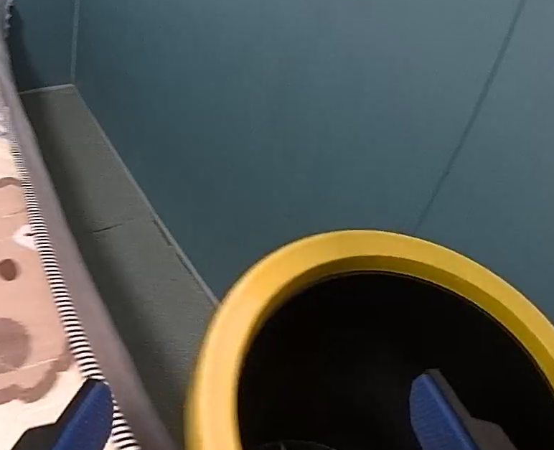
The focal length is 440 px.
**between the surface at (91, 431) and the teal wall at pixel (369, 62) which is further from camera**
The teal wall at pixel (369, 62).

**What's the camera's distance to the surface at (4, 226)? Roughly is fine.**
26 cm.

**Looking at this photo, what's the depth of the surface at (67, 123)? Roughly is fine.**
134 cm.

**which is nearer, the surface at (302, 45) or the surface at (105, 270)**
The surface at (302, 45).

